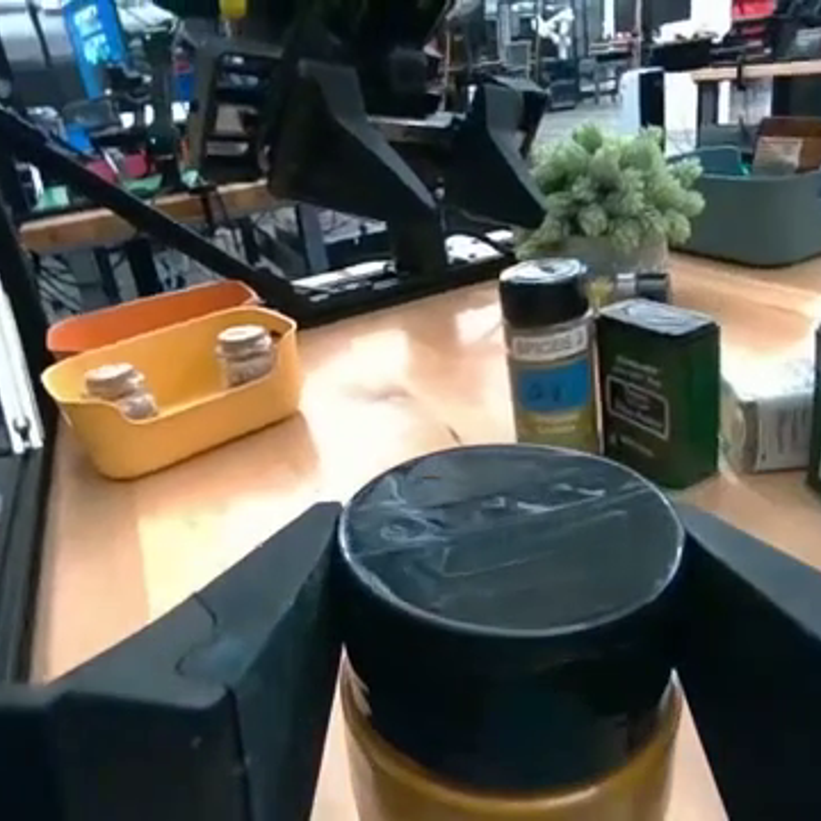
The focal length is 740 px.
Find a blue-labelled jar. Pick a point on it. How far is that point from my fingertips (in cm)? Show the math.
Where the fingertips would meet: pixel (512, 536), depth ≈ 10.9 cm
Blue-labelled jar: pixel (548, 354), depth ≈ 36.2 cm
Forward = object depth - fingertip depth = 36.2 - 10.9 = 25.3 cm
Right of the fingertips ≈ 4.2 cm
Down from the fingertips ≈ -4.6 cm
Total distance = sqrt(forward^2 + right^2 + down^2) = sqrt(25.3^2 + 4.2^2 + (-4.6)^2) = 26.1 cm
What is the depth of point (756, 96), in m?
3.918
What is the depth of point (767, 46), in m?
3.917
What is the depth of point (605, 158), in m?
0.537
